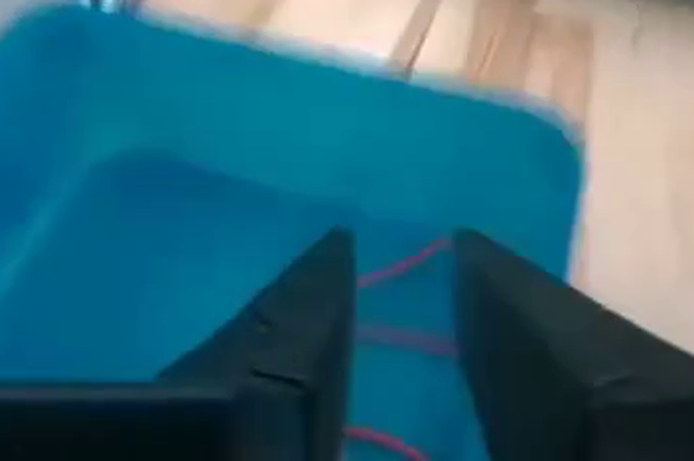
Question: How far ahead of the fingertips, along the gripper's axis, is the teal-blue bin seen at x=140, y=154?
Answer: The teal-blue bin seen at x=140, y=154: 5.4 in.

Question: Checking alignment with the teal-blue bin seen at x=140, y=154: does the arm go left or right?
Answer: Pretty sure it's left.

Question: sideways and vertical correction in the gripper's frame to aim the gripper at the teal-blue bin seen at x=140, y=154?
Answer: Go 3.6 in left and 1.5 in down.

